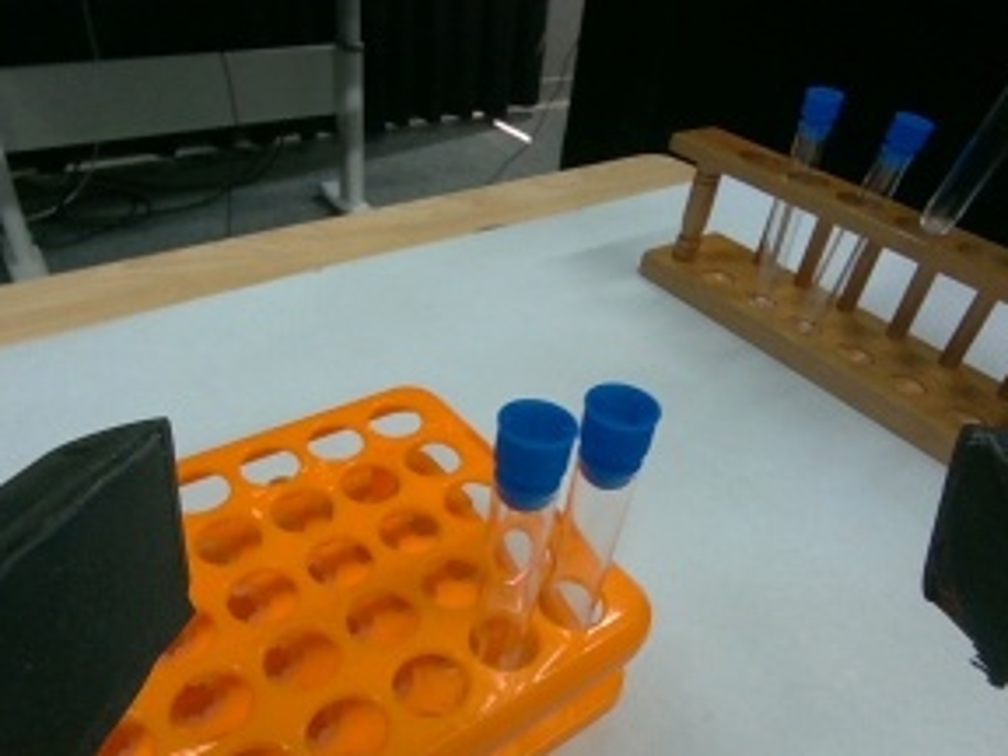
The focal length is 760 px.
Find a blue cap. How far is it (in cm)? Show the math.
Position in the image: (537, 425)
Endpoints: (535, 400), (535, 509)
Apparent size = 509 − 400 = 109 px
Real size ≈ 2.2 cm
Depth = focal length × real size ÷ apparent size = 760 × 2.2 ÷ 109 = 15.3 cm
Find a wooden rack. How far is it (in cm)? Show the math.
Position in the image: (897, 376)
Endpoints: (861, 407), (932, 236)
Apparent size = √((932 − 861)² + (407 − 236)²) = 185 px
Real size ≈ 8.5 cm
Depth = focal length × real size ÷ apparent size = 760 × 8.5 ÷ 185 = 34.9 cm
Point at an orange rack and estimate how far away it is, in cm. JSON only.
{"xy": [320, 726], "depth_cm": 17.5}
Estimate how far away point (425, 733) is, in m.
0.171
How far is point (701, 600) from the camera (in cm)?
27.0
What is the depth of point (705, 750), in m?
0.226
